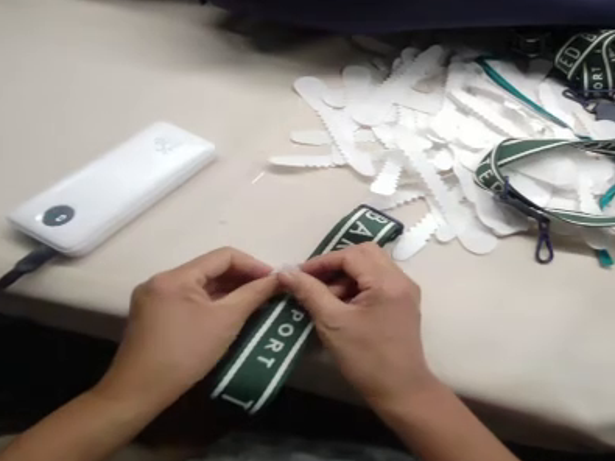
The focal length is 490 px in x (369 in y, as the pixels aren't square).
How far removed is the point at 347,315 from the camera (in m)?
0.350

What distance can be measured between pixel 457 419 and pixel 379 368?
0.061 metres

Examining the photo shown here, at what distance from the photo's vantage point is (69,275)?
0.437 metres

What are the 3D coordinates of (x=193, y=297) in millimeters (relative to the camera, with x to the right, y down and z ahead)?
(-66, 50, 354)

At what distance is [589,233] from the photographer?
415 millimetres

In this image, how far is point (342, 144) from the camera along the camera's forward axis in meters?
0.476

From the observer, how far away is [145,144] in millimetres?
449

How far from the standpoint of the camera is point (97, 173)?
1.437 feet

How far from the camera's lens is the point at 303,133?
18.93 inches

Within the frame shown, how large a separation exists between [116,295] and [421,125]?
31.6cm

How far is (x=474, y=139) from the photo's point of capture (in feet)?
1.503

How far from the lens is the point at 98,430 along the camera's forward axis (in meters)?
0.324

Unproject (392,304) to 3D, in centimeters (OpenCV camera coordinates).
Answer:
(5.8, 6.2, 34.6)

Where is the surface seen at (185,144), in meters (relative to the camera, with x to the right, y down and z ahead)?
(-0.106, -0.101, 0.452)
